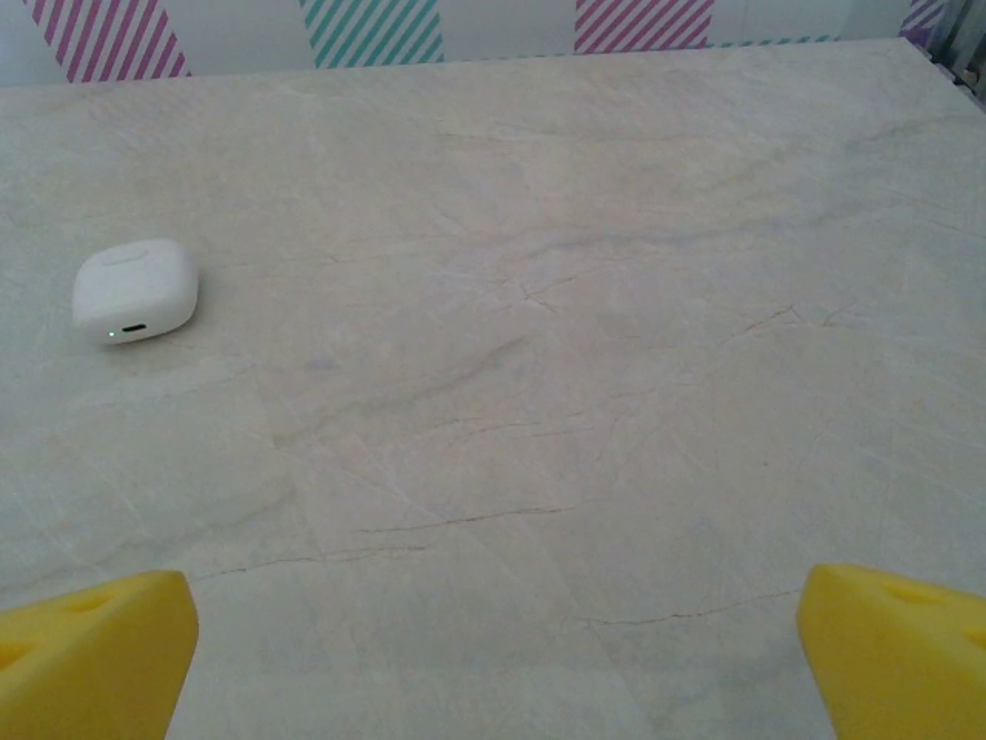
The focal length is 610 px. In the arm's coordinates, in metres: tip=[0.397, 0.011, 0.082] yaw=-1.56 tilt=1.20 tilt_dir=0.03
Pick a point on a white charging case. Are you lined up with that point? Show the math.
White charging case: at (134, 293)
Going straight down, the gripper lands at: (508, 715)
Error right in the picture ≈ -0.137 m
Error up in the picture ≈ 0.137 m
Picture right, in the arm's axes = (cos(yaw), sin(yaw)) = (cos(-1.56), sin(-1.56)) = (0.011, -1.000)
Picture up, in the arm's axes = (-sin(yaw), cos(yaw)) = (1.000, 0.011)
Move = error right · picture right + error up · picture up = -0.137 · (0.011, -1.000) + 0.137 · (1.000, 0.011) = (0.135, 0.139) m
Target = tip + move = (0.397, 0.011) + (0.135, 0.139) = (0.532, 0.150) m
Distance to move = √(0.135² + 0.139²) = 0.194 m
Lined up (within 0.02 m)? 0.194 ≥ 0.02, so no
